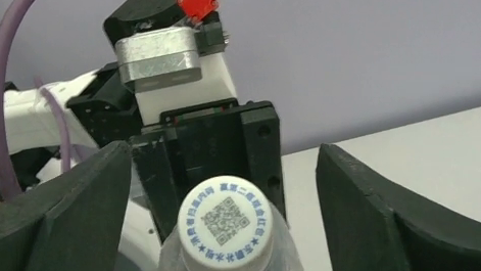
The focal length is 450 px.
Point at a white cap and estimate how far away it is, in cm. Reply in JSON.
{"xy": [224, 216], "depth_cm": 13.6}
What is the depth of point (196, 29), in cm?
23.6
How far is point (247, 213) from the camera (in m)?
0.135
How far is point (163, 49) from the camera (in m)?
0.223
